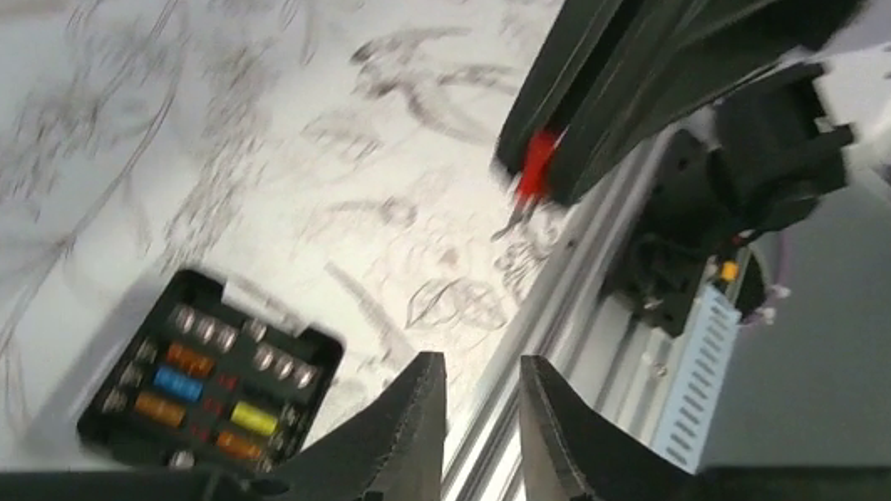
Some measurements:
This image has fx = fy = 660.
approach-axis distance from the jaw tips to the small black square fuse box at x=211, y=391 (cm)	6.8
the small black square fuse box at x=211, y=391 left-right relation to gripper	left
